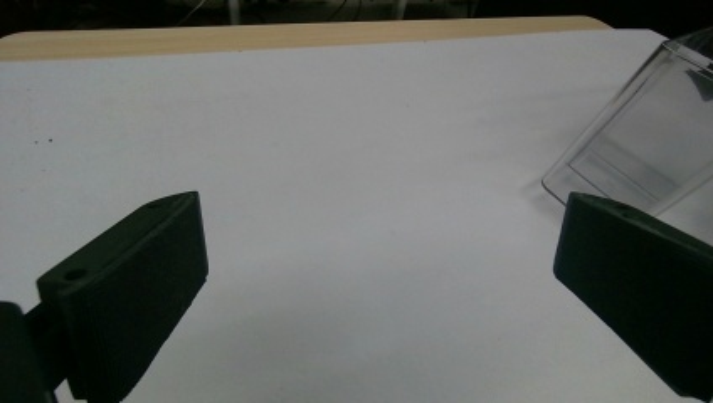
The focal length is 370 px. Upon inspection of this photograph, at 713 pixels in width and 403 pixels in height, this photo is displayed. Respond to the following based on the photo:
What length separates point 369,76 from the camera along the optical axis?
0.335 metres

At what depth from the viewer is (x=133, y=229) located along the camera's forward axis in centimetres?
7.2

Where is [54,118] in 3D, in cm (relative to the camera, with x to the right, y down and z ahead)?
(-20.1, -5.5, 24.1)

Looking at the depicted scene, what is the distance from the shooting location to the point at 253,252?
0.197 meters

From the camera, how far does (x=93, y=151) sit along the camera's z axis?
0.227 meters

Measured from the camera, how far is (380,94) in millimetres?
316

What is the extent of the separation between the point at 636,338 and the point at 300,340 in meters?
0.132

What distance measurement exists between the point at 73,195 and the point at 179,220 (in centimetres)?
17.4

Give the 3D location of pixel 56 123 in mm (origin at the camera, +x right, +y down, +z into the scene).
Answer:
(-197, -51, 238)

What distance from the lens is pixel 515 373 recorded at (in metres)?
0.174

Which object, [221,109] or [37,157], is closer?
[37,157]

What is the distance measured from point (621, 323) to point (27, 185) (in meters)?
0.275

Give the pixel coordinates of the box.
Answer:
(646, 143)

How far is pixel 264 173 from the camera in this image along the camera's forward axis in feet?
0.775

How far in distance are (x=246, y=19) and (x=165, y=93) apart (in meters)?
1.613

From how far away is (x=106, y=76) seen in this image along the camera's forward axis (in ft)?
0.917

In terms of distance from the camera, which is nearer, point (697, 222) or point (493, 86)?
point (697, 222)

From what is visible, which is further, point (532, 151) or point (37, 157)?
point (532, 151)
